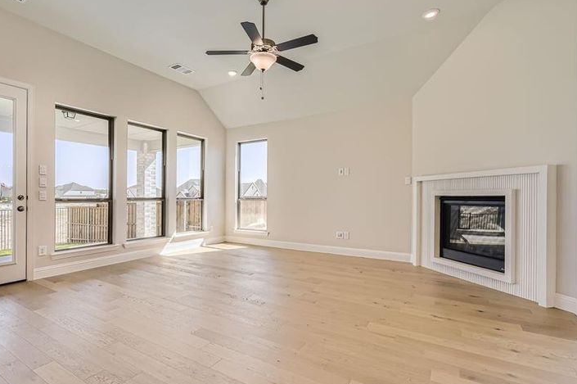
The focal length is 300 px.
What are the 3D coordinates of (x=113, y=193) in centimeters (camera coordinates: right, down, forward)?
(-284, 3, 453)

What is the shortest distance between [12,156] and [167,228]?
104 inches

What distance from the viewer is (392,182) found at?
17.2 ft

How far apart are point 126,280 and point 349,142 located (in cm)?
426

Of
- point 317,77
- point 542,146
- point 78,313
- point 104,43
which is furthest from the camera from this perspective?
point 317,77

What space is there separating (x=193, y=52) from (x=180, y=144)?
2022mm

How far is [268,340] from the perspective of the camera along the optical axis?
223cm

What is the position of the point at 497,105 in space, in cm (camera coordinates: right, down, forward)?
(237, -100, 376)

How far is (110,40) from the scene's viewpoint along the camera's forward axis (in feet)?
13.2

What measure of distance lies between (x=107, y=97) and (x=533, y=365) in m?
5.60

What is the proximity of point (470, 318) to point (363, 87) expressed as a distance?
3.71m

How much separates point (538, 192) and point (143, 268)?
4.91 metres

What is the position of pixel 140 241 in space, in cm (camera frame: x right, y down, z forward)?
(-261, 86, 496)

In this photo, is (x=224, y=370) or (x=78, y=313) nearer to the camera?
(x=224, y=370)

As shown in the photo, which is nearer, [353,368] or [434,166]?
[353,368]

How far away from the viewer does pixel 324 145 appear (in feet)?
19.3

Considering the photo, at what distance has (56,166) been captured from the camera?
384 centimetres

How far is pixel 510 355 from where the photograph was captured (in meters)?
2.21

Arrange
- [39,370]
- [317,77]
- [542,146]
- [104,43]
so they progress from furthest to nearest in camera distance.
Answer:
[317,77] > [104,43] > [542,146] > [39,370]

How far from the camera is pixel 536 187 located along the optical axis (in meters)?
3.33

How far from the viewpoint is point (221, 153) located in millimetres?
6820

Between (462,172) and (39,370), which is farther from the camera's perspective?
(462,172)

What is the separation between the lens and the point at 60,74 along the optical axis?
12.6ft
